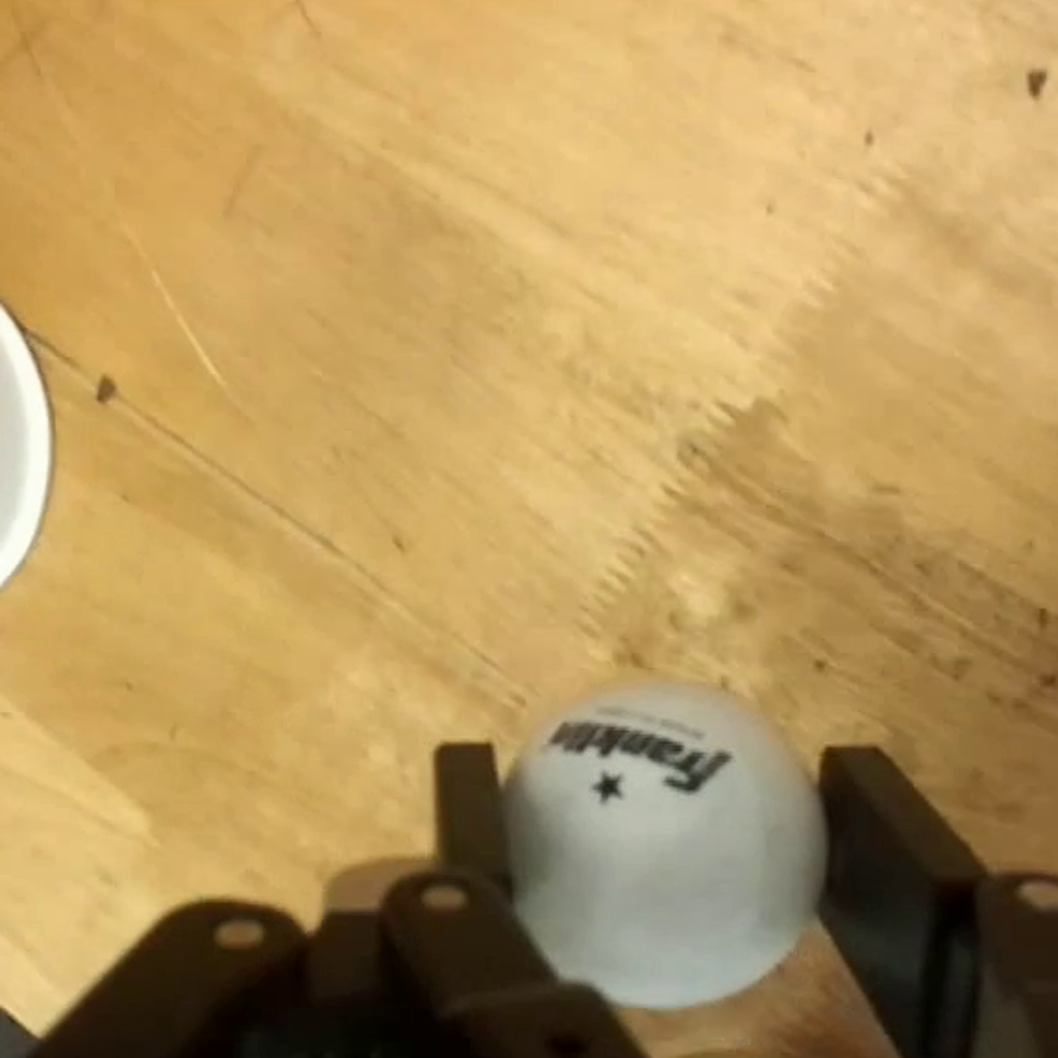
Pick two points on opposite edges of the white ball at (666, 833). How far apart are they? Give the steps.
Physical span: about 3.8 cm
Edge pixels: (656, 682), (679, 1007)
Span in pixels = sqrt((679 - 656)^2 + (1007 - 682)^2) = 326 px
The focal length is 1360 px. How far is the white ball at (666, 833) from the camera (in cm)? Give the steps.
Distance = focal length * physical span / span in pixels = 1360 * 3.8 / 326 = 15.9 cm
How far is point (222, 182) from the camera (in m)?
0.29
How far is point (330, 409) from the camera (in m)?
0.29
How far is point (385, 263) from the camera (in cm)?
27.8
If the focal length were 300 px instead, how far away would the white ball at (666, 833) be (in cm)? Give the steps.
Distance = focal length * physical span / span in pixels = 300 * 3.8 / 326 = 3.5 cm
